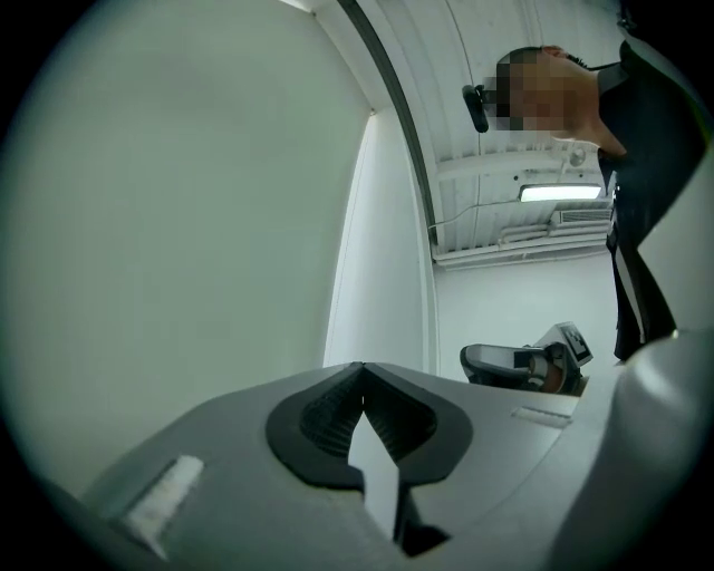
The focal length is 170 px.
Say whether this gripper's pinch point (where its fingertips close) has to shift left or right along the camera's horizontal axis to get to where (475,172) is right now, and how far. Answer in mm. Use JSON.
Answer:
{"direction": "right", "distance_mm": 1089}

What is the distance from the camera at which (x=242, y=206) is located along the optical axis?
157mm

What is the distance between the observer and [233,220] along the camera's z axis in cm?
14.8

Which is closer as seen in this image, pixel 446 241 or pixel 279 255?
pixel 279 255

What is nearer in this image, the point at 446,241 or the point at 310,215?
the point at 310,215

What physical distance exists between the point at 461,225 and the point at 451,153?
1.068m

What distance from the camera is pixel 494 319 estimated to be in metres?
1.988

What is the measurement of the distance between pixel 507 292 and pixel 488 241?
83.1cm

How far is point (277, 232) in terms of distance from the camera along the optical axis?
8.02 inches

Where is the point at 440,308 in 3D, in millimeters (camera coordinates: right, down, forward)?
(1268, 424, 2430)

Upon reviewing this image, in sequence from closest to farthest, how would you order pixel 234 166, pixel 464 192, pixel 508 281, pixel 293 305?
1. pixel 234 166
2. pixel 293 305
3. pixel 464 192
4. pixel 508 281

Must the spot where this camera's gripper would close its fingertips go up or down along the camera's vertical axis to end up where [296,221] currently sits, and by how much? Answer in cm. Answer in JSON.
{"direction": "up", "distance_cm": 14.4}

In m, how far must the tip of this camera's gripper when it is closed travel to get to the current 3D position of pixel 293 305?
0.149

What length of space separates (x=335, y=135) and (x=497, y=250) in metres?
2.460

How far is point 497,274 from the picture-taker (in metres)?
2.135

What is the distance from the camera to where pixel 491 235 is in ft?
6.801

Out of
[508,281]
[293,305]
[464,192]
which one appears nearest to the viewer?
[293,305]

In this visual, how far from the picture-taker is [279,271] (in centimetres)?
20.4

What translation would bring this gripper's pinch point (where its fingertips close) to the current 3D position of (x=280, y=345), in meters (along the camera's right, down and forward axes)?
(-0.105, 0.027, 0.082)

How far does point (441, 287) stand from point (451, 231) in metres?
0.872

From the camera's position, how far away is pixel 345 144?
0.435 metres

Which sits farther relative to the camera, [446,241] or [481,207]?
[446,241]

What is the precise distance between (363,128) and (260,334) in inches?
36.31

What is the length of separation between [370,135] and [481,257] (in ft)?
7.320

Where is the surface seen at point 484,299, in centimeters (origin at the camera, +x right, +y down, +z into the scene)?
(187.5, 27.4, 214.1)

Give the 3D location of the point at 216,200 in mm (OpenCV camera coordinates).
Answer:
(-142, -81, 130)

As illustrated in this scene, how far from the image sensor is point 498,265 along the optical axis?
84.72 inches
